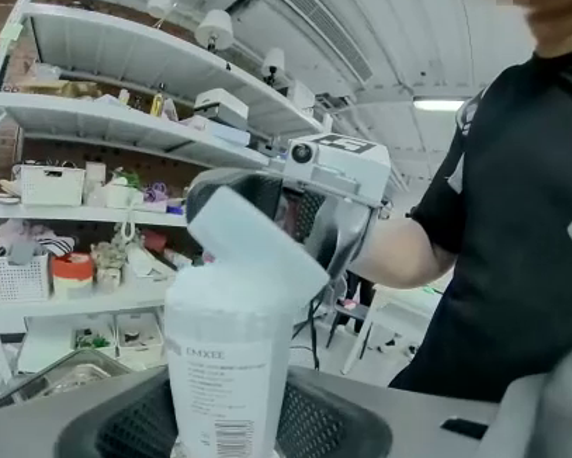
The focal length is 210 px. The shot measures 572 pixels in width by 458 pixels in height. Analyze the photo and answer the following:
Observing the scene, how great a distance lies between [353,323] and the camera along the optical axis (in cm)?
257.3

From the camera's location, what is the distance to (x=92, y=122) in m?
0.68

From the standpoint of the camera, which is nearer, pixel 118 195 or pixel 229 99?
pixel 118 195

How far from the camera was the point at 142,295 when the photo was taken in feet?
2.59

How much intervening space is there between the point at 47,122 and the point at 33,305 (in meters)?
0.86

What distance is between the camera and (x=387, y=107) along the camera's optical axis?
114.42 inches

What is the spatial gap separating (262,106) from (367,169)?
1.51m

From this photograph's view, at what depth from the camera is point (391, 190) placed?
592.8cm

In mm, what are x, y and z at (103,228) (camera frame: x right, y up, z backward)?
(-1196, 49, -1082)

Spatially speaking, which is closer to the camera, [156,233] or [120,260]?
[120,260]

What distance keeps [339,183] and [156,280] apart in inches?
37.24

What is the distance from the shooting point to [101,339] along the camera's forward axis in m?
0.74

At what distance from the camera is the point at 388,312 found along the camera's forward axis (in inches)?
64.07

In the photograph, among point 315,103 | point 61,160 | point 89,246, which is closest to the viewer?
point 61,160

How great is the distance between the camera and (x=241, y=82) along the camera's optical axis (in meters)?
1.12

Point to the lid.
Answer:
[255, 247]

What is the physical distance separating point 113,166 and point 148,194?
61.9cm

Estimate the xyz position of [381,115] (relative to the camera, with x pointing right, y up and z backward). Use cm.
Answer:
(150.7, 172.6, -317.9)
